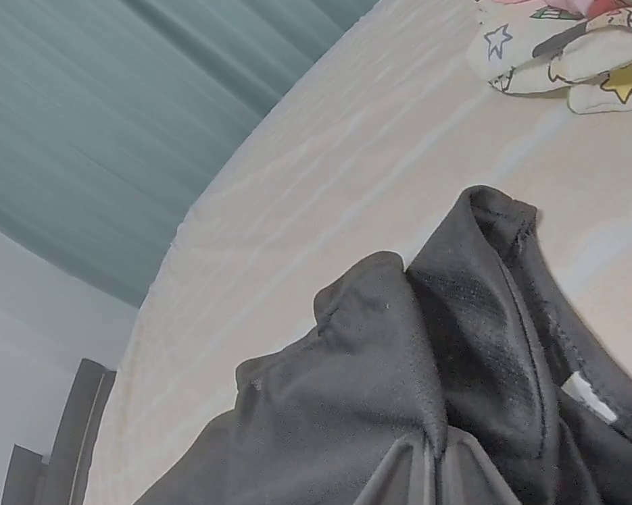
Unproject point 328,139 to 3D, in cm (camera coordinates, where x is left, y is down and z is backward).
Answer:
(-1.1, -13.3, -41.1)

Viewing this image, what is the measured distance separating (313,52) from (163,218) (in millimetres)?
1226

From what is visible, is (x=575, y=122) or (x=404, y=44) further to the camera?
(x=404, y=44)

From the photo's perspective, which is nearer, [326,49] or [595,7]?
[595,7]

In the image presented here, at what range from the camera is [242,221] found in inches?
20.70

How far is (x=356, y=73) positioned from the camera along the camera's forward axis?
51.7 centimetres

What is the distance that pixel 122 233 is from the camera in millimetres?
2101

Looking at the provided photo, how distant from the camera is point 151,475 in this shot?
0.351 m

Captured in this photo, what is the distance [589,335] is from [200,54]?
65.86 inches

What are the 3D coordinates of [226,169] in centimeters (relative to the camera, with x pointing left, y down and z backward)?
(30.9, -27.3, -119.7)

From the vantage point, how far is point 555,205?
119 mm

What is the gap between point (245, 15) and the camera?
4.192 feet

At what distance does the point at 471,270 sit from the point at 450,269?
0.40 inches

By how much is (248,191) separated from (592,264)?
588mm

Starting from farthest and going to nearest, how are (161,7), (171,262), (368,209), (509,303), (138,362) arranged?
(161,7) → (171,262) → (138,362) → (368,209) → (509,303)

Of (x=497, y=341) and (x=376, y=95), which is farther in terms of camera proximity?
(x=376, y=95)

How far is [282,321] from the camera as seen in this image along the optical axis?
10.30 inches

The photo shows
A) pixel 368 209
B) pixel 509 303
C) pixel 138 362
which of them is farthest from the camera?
pixel 138 362

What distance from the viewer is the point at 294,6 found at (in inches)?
48.94

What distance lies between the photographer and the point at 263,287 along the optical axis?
12.76 inches

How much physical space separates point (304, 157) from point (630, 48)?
39.1cm

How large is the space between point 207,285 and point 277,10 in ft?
4.078

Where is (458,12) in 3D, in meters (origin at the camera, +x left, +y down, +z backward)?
(-0.146, -0.279, -0.330)
